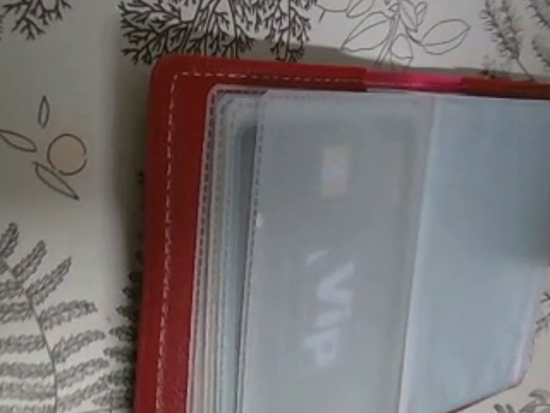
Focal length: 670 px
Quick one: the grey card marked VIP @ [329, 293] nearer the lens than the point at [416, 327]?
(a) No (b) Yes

b

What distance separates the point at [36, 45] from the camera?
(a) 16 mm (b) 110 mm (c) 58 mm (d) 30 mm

b

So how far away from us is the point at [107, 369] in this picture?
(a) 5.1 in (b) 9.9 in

a

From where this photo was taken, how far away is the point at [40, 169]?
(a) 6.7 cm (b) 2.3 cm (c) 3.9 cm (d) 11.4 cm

d

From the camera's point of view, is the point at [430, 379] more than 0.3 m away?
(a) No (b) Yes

a

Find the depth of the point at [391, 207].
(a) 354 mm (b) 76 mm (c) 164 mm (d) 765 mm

c

